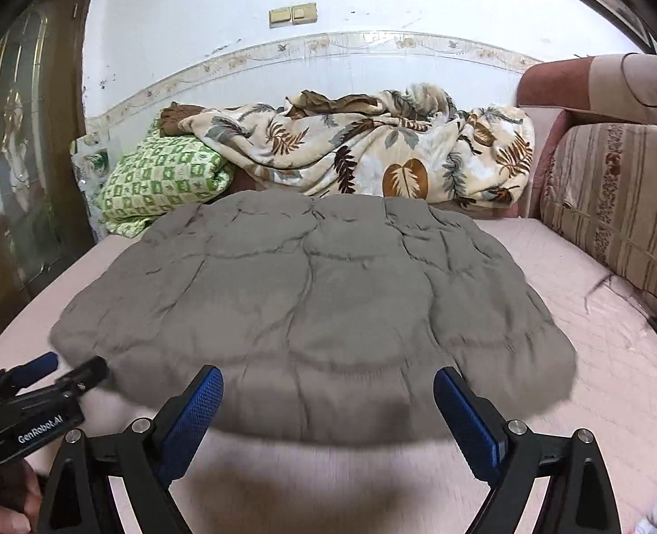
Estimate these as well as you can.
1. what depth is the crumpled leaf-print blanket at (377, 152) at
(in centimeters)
62.9 cm
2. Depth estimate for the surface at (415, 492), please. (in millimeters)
129 mm
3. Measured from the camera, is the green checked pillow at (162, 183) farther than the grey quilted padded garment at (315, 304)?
yes
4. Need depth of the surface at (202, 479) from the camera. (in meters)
0.141 m
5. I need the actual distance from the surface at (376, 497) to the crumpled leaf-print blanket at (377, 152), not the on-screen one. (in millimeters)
666 mm
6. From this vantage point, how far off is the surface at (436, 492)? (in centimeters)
12.6 cm
